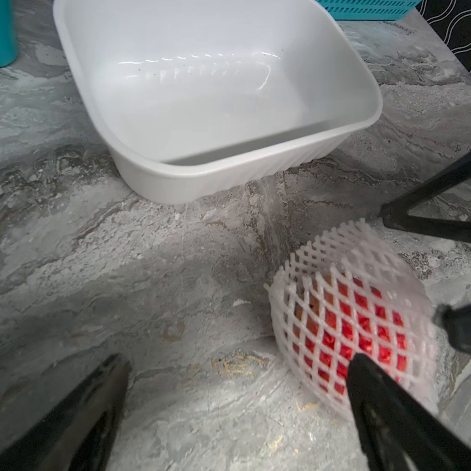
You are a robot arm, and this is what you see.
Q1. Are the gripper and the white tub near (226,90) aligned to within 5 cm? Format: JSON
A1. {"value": false}

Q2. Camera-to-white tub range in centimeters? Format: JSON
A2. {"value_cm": 26}

